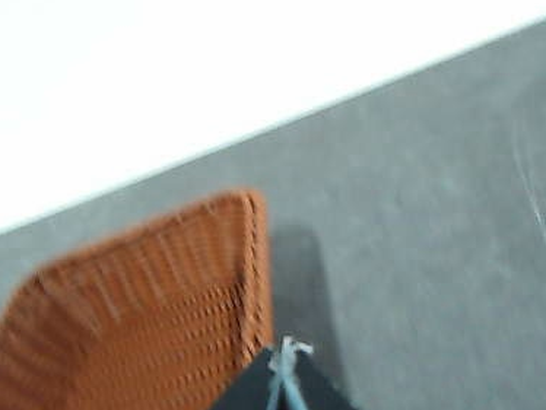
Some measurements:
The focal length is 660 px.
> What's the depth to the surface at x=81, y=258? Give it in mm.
474
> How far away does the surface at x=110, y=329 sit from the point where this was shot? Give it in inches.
19.0
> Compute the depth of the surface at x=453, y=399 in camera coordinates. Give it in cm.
32.0
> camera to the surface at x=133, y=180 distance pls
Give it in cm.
79.0
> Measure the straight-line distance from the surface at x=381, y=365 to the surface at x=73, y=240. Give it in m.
0.436
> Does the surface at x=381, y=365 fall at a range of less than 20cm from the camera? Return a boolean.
False
